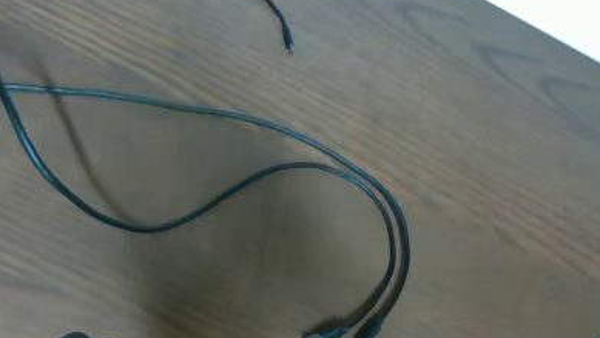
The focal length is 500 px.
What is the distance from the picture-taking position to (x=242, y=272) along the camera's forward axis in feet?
1.255

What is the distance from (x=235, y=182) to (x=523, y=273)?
0.283 meters

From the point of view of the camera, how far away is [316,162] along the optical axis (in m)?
0.448

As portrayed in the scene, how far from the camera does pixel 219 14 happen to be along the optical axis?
50.0 cm

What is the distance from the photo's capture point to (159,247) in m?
0.374

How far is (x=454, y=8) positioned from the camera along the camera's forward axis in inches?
24.55

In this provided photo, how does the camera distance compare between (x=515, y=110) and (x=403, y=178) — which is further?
(x=515, y=110)

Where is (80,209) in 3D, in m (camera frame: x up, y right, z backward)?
(-0.029, -0.155, -0.371)

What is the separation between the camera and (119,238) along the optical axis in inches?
14.53

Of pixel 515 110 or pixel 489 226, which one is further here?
pixel 515 110

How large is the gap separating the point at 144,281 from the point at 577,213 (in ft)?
1.447

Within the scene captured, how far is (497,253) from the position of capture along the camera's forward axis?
1.508ft

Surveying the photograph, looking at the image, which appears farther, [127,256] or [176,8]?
[176,8]

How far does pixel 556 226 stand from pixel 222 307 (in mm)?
352

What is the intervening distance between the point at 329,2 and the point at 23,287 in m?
0.401

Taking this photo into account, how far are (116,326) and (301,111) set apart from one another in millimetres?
240

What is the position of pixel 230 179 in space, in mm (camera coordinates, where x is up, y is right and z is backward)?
(-9, -56, -417)

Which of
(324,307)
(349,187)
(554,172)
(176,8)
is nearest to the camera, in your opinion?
(324,307)

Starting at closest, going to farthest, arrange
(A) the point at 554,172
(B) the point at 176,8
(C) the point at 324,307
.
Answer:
(C) the point at 324,307, (B) the point at 176,8, (A) the point at 554,172

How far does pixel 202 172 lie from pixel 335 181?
0.377 feet

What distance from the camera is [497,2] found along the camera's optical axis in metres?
0.655

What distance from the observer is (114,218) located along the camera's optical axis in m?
0.375

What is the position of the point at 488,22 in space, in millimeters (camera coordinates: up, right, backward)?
(189, 243, -632)
